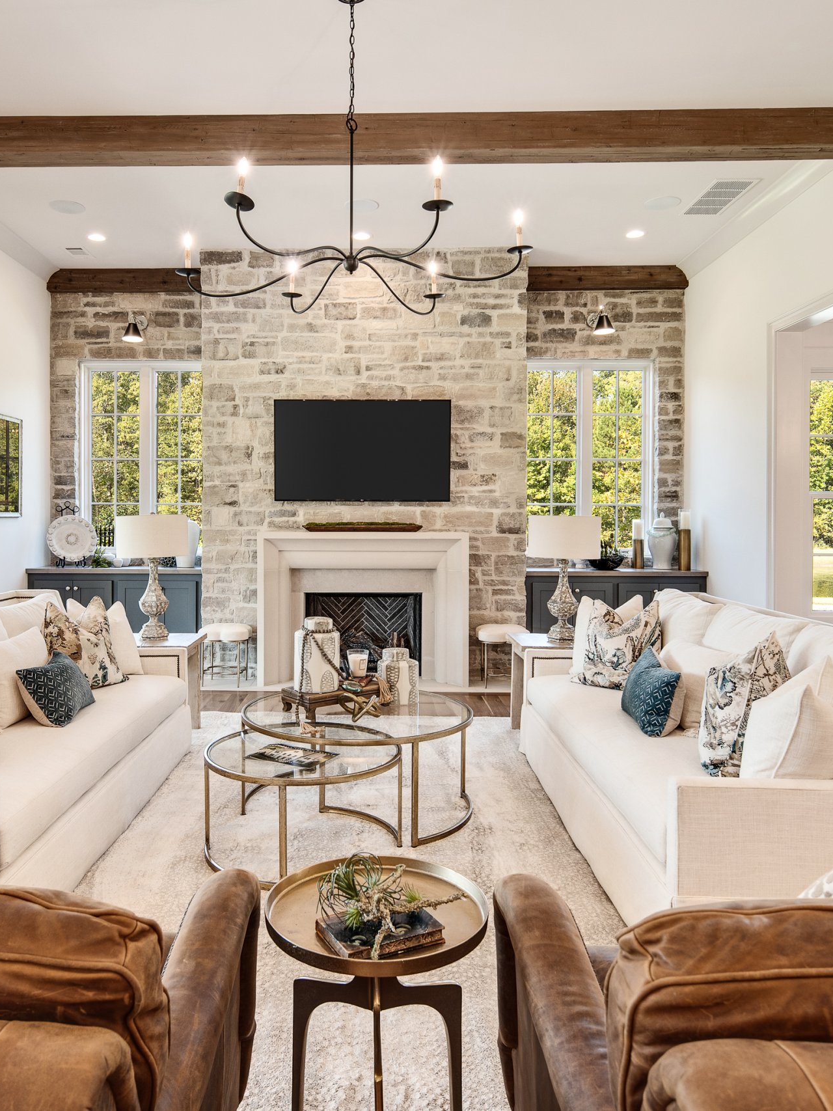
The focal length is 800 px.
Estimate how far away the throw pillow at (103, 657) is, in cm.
348.0
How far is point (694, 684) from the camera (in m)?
2.902
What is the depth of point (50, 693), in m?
2.943
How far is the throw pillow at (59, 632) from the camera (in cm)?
339.8
